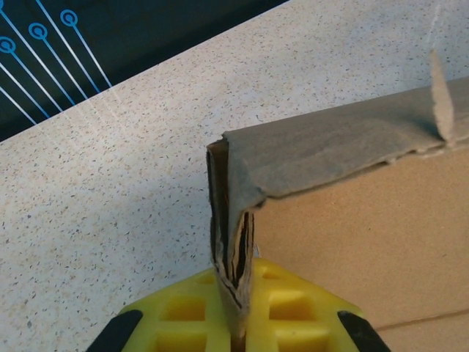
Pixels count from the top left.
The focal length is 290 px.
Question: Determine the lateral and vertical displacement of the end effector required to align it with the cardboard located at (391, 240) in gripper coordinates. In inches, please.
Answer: Move the gripper 3.1in to the right and 0.9in down.

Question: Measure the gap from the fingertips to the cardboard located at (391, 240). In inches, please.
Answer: 3.8in in a straight line.

